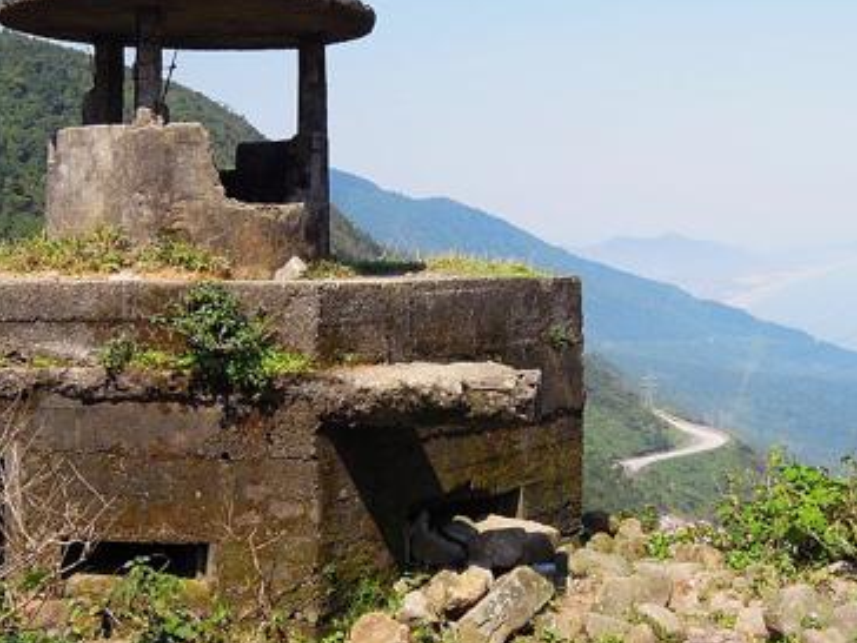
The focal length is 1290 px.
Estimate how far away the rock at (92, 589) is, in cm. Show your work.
Endpoints: (65, 580), (119, 584)
Physical size ≈ 28.6 cm
Size in the image = √((119 - 65)² + (584 - 580)²) = 54 px
Depth = focal length · physical size / size in the image = 1290 · 28.6 / 54 = 683.2 cm
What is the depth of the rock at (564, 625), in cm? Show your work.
Endpoints: (533, 623), (585, 623)
Physical size ≈ 28.4 cm
Size in the image = 585 - 533 = 52 px
Depth = focal length · physical size / size in the image = 1290 · 28.4 / 52 = 704.5 cm
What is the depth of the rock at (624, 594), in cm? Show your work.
Endpoints: (596, 596), (648, 596)
Physical size ≈ 30.2 cm
Size in the image = 648 - 596 = 52 px
Depth = focal length · physical size / size in the image = 1290 · 30.2 / 52 = 749.2 cm
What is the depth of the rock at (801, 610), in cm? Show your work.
Endpoints: (764, 610), (831, 610)
Physical size ≈ 35.1 cm
Size in the image = 831 - 764 = 67 px
Depth = focal length · physical size / size in the image = 1290 · 35.1 / 67 = 675.8 cm
